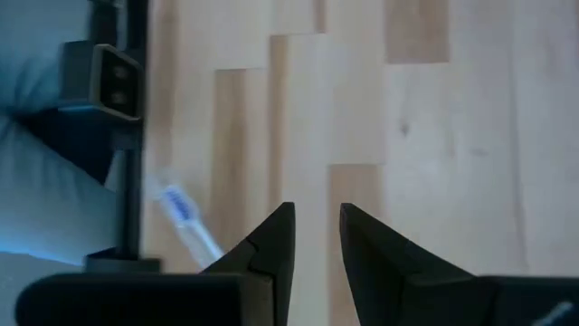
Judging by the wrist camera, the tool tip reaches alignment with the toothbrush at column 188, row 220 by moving down.
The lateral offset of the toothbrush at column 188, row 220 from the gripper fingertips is 8.5 centimeters left.
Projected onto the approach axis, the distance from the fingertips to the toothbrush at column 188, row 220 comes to 9.2 centimeters.
